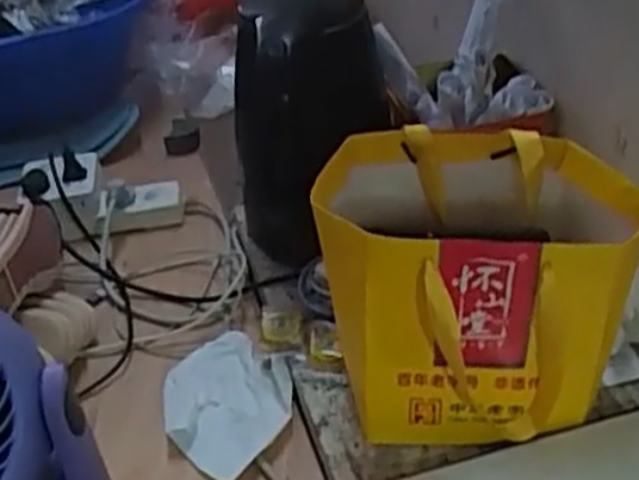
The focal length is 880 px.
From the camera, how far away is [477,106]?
820mm

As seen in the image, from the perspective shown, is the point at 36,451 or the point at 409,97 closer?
the point at 36,451

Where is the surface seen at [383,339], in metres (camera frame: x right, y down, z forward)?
(0.047, 0.073, 0.647)

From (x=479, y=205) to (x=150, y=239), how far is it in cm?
44.6

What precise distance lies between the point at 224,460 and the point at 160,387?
0.373 feet

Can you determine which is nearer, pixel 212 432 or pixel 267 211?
pixel 212 432

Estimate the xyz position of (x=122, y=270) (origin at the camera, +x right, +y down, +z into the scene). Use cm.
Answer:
(-20.7, 3.2, 93.2)

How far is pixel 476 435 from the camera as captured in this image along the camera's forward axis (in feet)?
2.23

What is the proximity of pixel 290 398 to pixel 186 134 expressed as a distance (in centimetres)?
47.5

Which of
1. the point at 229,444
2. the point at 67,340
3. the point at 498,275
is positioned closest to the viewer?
the point at 498,275

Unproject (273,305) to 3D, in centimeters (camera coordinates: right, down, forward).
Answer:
(-4.3, 6.1, 83.0)

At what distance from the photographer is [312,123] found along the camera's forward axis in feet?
2.56

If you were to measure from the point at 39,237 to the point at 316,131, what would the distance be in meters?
0.30

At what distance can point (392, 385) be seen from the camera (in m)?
0.67

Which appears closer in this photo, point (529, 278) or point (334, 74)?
point (529, 278)

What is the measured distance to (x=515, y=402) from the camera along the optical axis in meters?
0.66

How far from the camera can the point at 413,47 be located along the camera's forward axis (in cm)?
116.0

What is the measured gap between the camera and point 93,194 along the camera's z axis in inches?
39.59

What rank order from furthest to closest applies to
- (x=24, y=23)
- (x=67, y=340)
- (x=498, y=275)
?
(x=24, y=23) > (x=67, y=340) > (x=498, y=275)

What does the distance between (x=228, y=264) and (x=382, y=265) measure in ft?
1.20

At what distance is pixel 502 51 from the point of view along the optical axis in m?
0.90

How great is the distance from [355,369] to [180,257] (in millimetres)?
305

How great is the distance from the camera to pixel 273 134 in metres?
0.80
